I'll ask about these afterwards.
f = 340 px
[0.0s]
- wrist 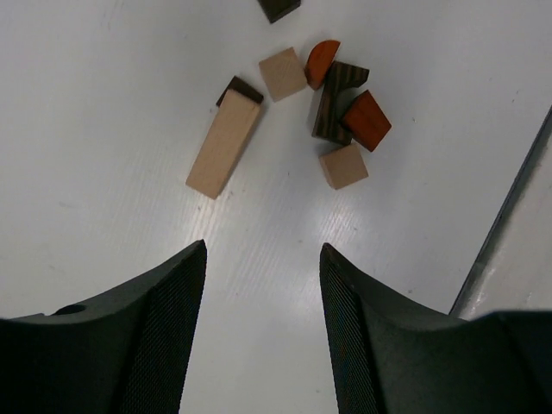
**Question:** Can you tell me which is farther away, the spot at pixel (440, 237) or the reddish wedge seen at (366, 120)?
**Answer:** spot at pixel (440, 237)

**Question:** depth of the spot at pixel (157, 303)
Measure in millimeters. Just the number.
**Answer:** 92

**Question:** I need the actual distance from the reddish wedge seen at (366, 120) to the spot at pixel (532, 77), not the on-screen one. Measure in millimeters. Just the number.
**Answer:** 156

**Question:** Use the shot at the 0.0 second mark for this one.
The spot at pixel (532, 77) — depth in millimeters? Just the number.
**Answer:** 289

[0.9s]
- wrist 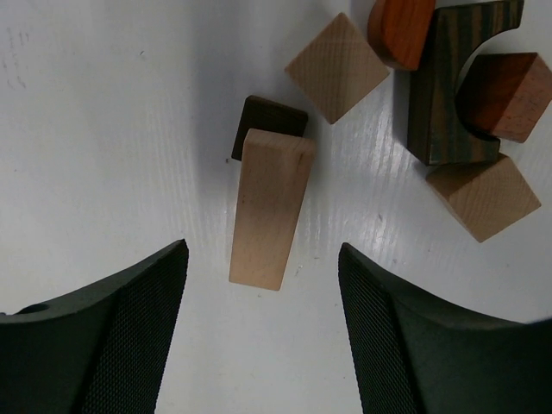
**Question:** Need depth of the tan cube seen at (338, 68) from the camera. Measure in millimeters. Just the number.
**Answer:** 129

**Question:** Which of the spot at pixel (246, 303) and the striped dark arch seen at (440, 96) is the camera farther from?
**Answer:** spot at pixel (246, 303)

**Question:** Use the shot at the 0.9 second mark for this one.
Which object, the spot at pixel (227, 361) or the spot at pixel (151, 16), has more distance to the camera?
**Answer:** spot at pixel (227, 361)

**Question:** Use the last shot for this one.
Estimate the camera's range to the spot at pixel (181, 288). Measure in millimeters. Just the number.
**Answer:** 143

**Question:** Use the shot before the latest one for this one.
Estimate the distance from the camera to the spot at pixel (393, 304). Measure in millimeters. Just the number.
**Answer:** 82

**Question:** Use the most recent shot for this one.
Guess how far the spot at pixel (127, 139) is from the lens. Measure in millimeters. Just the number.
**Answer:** 177

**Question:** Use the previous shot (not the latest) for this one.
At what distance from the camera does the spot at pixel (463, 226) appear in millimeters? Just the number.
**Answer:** 315

